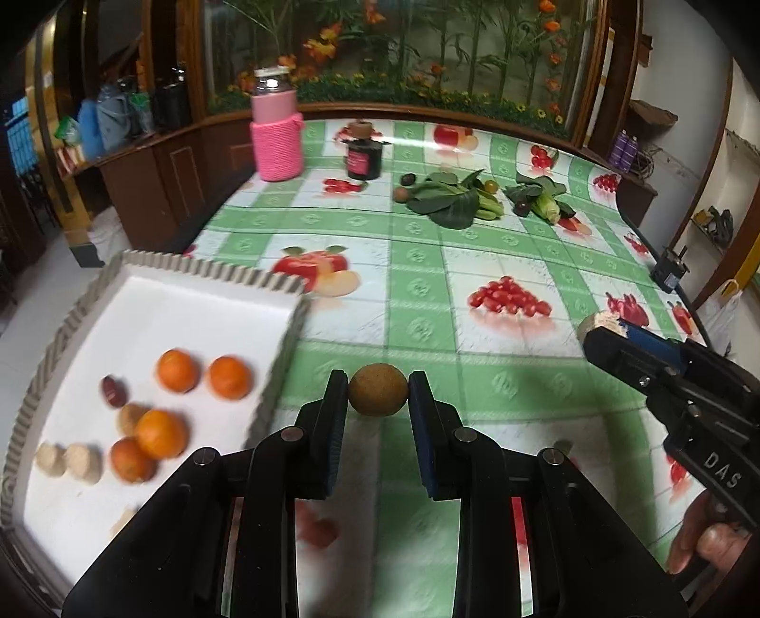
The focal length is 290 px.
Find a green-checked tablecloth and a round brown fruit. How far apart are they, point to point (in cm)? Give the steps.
Green-checked tablecloth: pixel (475, 352), depth ≈ 22.9 cm
Round brown fruit: pixel (378, 390), depth ≈ 11.2 cm
Gap across the image ≈ 8.1 cm
Depth gap = 22.9 - 11.2 = 11.7 cm
Total distance = √(gap across the image² + depth gap²) = √(8.1² + 11.7²) = 14.2 cm
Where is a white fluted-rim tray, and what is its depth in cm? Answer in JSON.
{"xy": [157, 304], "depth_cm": 22.1}
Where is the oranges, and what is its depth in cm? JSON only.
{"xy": [178, 371], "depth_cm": 16.3}
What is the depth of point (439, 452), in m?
0.07
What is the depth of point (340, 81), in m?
0.95
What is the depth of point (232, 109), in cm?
95.0
